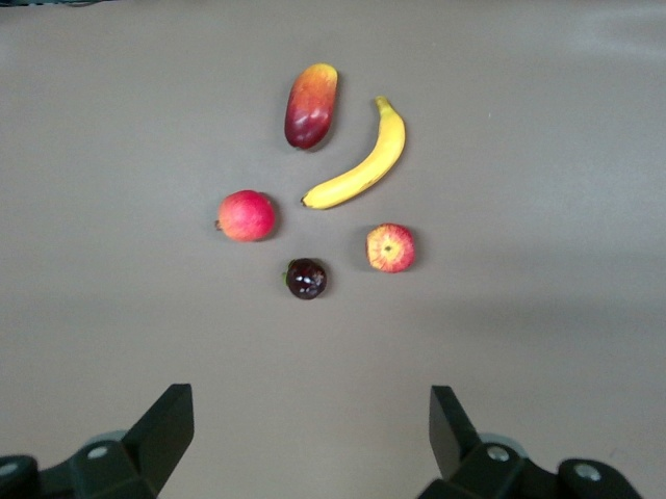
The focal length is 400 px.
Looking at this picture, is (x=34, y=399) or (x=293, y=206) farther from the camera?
(x=34, y=399)

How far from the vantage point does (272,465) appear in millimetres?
663

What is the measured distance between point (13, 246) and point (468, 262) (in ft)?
2.48

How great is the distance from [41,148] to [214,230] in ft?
1.08

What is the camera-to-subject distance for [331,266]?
0.62 m

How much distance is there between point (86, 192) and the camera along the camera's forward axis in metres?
0.66

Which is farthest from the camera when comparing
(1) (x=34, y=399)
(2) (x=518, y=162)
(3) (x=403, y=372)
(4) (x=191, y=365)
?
(1) (x=34, y=399)

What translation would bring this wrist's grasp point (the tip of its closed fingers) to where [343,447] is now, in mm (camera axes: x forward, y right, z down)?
(480, 23, 248)

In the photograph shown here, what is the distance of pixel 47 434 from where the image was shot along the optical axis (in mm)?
711

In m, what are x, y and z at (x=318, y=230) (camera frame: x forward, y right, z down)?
(0.618, -0.027, -0.036)

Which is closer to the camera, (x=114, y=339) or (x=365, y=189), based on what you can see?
(x=365, y=189)

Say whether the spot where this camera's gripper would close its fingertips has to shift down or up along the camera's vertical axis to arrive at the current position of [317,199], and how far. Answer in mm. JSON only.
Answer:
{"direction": "up", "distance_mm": 141}

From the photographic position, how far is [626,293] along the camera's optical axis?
56.9cm

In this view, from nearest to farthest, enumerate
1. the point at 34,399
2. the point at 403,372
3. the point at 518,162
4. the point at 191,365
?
the point at 518,162 → the point at 403,372 → the point at 191,365 → the point at 34,399

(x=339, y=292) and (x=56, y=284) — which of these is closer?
(x=339, y=292)

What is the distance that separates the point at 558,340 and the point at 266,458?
49.4 cm

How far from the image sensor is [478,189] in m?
0.58

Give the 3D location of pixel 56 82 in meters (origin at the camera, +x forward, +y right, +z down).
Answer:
(0.649, -0.454, -0.279)

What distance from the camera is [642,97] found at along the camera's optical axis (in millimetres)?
546

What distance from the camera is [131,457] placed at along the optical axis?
10.9cm

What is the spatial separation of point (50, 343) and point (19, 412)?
0.15 m

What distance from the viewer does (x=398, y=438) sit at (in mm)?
631

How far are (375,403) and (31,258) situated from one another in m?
0.63

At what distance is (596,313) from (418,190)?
0.31 metres

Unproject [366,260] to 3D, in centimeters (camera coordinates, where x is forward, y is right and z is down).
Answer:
(61.2, 4.6, 1.0)

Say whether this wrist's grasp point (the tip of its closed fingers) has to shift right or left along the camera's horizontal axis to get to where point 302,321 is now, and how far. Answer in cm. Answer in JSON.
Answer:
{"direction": "left", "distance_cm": 4.3}

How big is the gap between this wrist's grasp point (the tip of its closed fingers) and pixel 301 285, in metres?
0.41
